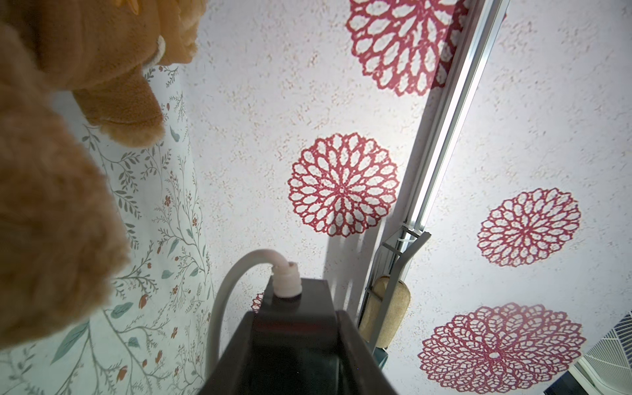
**Question:** What's the range from the camera to pixel (562, 325)? Give it in centimetres. Tell me briefly.
**Answer:** Approximately 51.2 cm.

**Question:** Compare the depth of pixel (291, 293) and pixel (254, 227); which is closer to the camera? Tell me briefly.
**Answer:** Pixel (291, 293) sits closer.

**Question:** what depth is pixel (454, 278) at
Give it in centimetres. Tell me briefly.
**Answer:** That's 48.3 cm.

**Question:** distance from camera to pixel (549, 263)? Give it in centimetres. Tell me briefly.
**Answer:** Roughly 45.1 cm.

**Question:** camera to pixel (243, 188) distance pls
Give it in centimetres. Tell me briefly.
**Answer:** Depth: 42.7 cm.

**Question:** Give me the range from the camera to pixel (435, 269). Give it in centimetres. Tell me briefly.
**Answer:** Approximately 47.9 cm.

